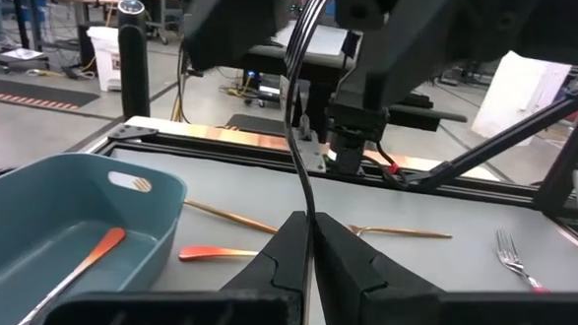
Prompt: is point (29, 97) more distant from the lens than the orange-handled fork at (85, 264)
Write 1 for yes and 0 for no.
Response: 1

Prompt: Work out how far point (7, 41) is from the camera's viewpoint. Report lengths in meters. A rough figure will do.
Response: 3.49 m or so.

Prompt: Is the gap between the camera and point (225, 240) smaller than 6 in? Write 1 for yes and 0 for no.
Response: 0

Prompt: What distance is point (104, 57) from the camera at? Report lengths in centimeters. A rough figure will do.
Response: The depth is 310 cm.

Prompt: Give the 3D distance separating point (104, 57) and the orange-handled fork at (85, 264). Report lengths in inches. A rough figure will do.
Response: Best guess: 136 in.

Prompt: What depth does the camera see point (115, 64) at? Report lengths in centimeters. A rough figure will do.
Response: 314 cm or so.

